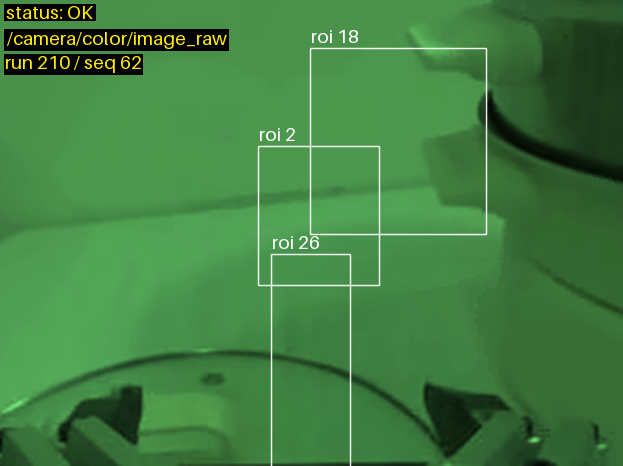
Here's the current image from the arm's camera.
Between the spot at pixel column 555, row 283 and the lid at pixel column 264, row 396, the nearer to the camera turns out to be the spot at pixel column 555, row 283.
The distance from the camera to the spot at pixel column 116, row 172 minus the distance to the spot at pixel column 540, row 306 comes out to 35.6 cm.
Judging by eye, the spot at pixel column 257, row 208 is 67.0 cm from the camera.
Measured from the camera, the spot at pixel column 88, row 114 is 65.3 cm away.
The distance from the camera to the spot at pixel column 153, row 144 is 66.7 cm.
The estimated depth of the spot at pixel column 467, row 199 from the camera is 31.4 cm.
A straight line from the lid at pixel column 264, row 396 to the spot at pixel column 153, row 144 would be 34.6 cm long.
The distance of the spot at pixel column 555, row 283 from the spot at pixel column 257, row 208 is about 39.7 cm.
